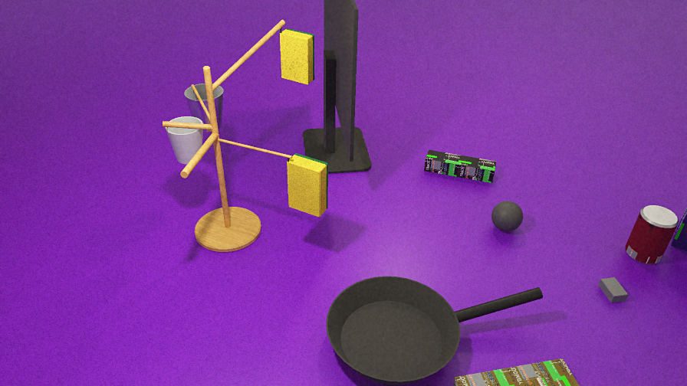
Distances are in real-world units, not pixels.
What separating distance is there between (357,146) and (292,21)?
1.004 metres

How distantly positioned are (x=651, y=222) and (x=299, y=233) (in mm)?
741

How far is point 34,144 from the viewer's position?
1.554 metres

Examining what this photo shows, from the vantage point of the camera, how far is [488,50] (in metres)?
2.141

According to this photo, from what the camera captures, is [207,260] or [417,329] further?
[207,260]

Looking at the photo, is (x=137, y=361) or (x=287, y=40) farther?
(x=287, y=40)

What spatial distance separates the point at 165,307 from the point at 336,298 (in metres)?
0.335

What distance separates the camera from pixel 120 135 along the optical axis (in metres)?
1.598

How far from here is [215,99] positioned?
1.229 meters

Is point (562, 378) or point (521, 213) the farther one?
point (521, 213)

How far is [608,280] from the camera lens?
45.30 inches

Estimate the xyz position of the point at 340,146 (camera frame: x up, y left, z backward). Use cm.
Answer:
(12.7, 0.9, -155.6)

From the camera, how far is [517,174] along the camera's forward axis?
148.4 centimetres

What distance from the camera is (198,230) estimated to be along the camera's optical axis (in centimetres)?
126.0

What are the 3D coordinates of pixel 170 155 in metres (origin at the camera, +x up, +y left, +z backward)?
(0.100, 0.464, -1.522)

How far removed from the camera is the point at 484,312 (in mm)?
1041

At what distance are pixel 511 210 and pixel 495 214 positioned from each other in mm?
37
